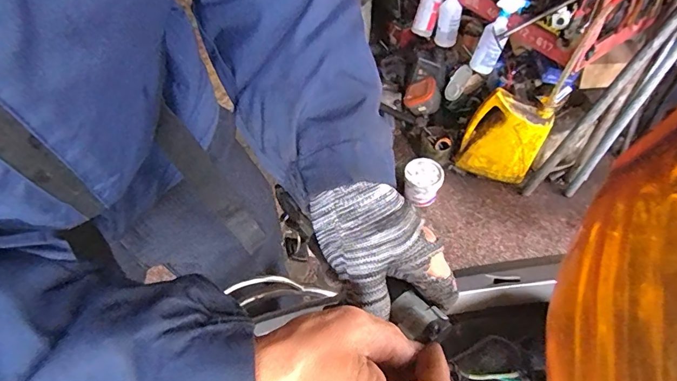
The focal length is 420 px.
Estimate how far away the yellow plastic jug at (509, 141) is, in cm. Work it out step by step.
Edge pixels: (545, 96), (506, 184)
Physical size: about 28.9 cm
Apparent size = sqrt((545 - 506)^2 + (184 - 96)^2) = 96 px
Distance from the camera = focal length * physical size / apparent size = 420 * 28.9 / 96 = 126.4 cm
